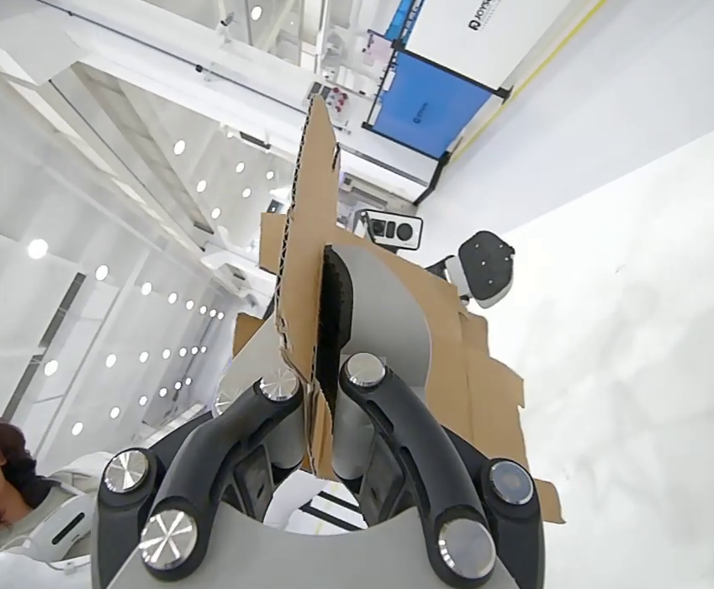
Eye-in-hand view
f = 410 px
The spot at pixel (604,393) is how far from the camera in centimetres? 40.0cm
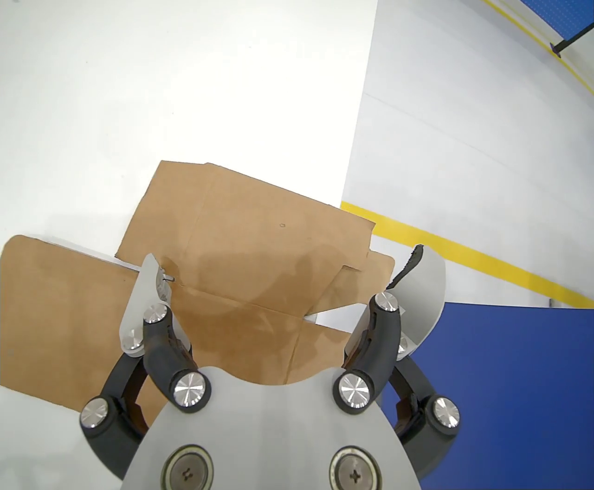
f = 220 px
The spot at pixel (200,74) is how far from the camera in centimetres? 15.7cm
